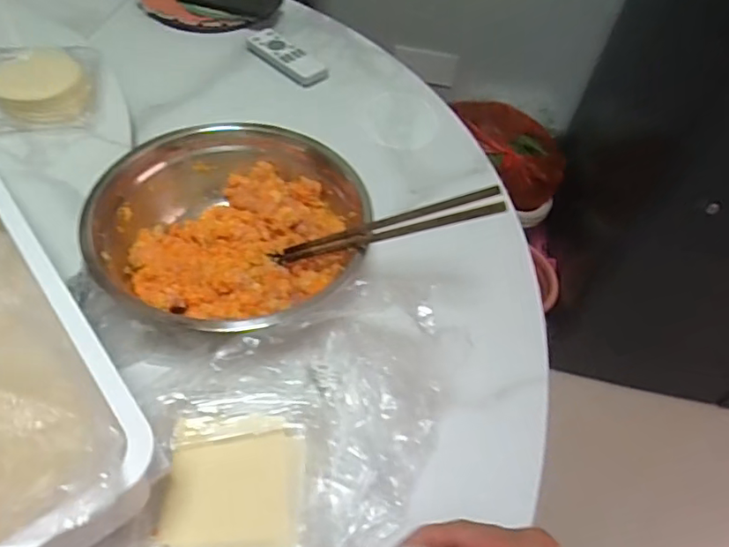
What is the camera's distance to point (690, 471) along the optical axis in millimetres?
1517

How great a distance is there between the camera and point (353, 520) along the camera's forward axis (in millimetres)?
386

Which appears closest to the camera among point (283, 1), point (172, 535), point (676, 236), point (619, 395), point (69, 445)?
point (69, 445)

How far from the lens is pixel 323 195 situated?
1.802 ft

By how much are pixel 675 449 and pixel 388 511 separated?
55.39 inches

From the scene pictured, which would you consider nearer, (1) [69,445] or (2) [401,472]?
(1) [69,445]

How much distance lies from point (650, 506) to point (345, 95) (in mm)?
1561

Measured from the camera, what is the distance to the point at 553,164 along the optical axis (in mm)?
1346

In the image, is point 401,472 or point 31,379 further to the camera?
point 401,472

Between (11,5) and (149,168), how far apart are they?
0.482 metres

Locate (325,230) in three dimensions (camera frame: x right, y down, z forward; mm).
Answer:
(-35, -39, 519)

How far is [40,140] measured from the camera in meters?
0.562

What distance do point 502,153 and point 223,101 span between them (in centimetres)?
84.0

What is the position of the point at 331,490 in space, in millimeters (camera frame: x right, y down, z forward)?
(-23, 153, 401)

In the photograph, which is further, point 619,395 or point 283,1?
point 619,395

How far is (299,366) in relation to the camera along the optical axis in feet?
1.528

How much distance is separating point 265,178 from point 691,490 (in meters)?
1.558

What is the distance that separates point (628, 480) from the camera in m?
1.644

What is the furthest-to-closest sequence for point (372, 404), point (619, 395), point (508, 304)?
point (619, 395) > point (508, 304) > point (372, 404)

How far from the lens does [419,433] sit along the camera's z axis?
1.347 ft

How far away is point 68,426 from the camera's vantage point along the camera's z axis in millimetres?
343

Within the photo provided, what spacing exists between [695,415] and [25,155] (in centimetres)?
148.2

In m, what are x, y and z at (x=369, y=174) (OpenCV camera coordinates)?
(0.006, -0.109, 0.627)
